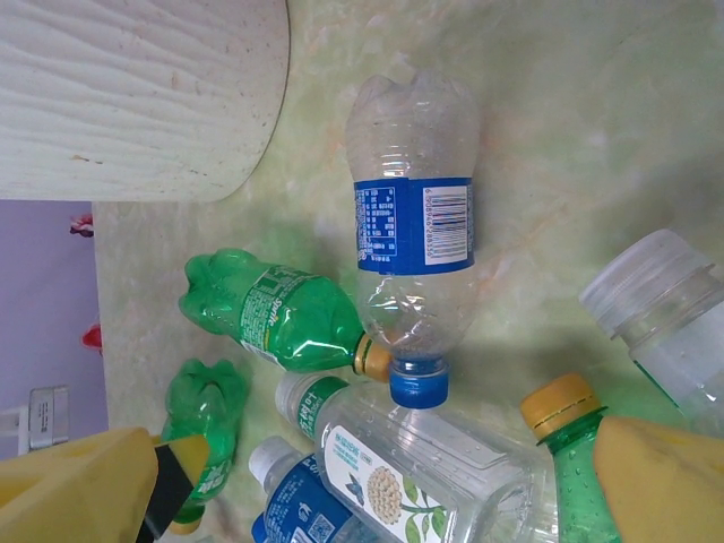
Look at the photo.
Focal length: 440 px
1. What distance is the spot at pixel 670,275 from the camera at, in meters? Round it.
0.14
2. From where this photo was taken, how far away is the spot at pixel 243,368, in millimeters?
378
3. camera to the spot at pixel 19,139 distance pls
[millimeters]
232
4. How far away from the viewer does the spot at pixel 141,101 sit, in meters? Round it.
0.26
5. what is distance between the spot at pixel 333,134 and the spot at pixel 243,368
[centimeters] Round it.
21
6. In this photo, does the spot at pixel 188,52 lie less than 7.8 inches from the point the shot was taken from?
No
